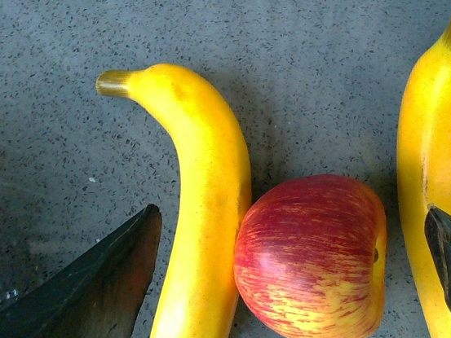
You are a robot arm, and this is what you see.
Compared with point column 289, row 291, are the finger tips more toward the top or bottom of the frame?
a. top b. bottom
a
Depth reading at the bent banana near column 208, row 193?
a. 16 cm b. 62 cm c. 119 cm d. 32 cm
a
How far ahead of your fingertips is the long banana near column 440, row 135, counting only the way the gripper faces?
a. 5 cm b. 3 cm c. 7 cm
c
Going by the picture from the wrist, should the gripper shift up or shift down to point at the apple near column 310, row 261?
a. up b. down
b
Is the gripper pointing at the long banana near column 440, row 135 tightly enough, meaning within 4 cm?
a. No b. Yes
a
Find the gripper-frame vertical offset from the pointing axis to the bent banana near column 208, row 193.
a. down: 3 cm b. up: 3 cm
a
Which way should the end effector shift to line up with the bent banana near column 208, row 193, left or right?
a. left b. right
a
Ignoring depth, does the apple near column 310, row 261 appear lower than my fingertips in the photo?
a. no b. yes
b
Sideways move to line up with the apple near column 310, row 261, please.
Right: 1 cm
